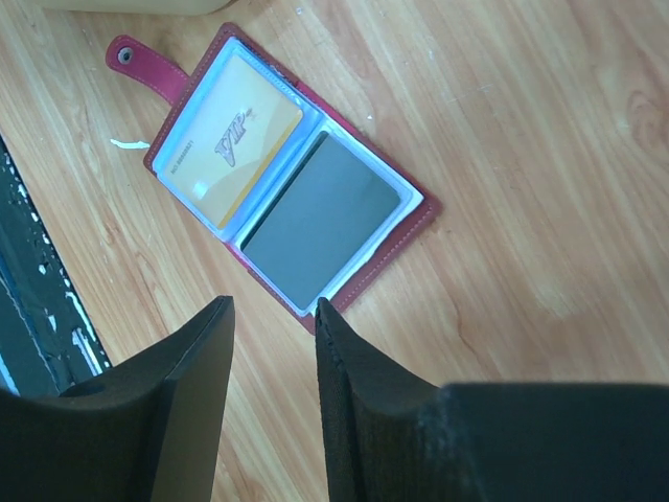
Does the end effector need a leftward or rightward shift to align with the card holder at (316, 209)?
right
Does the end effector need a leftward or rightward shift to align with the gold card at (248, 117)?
left
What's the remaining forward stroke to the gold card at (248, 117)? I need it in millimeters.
134 mm
